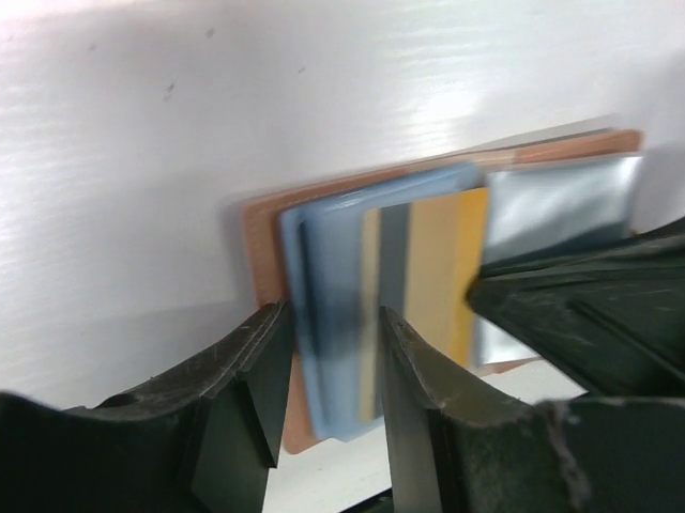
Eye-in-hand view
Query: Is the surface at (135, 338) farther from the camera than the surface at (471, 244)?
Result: Nope.
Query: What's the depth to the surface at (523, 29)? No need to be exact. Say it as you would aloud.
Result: Sixteen centimetres.
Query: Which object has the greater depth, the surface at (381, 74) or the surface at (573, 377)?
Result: The surface at (573, 377).
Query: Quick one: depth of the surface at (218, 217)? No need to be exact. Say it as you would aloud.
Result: Fourteen centimetres.
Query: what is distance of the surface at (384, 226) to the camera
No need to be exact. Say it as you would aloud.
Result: Sixteen centimetres.
